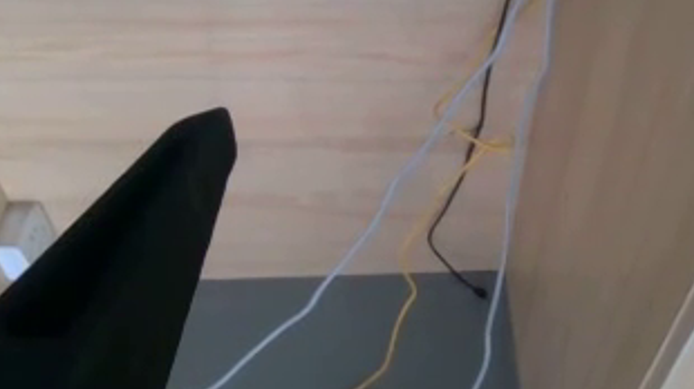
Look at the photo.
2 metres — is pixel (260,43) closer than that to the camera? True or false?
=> True
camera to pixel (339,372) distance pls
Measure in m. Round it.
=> 1.12 metres.
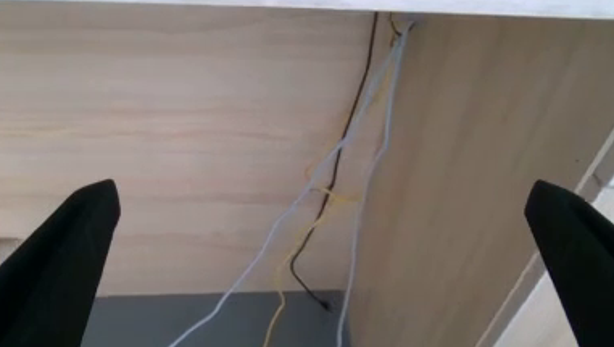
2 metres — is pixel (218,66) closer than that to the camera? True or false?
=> True
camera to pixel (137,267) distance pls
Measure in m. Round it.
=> 1.12 metres.
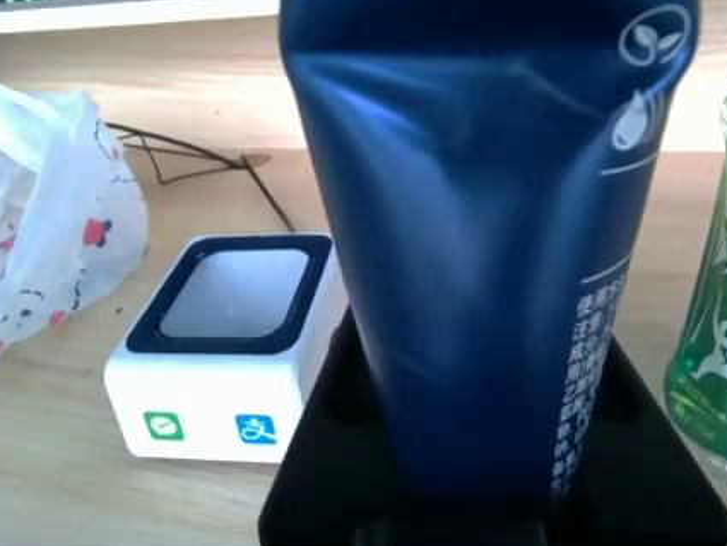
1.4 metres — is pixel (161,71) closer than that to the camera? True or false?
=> True
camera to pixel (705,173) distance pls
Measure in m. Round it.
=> 0.46 metres.
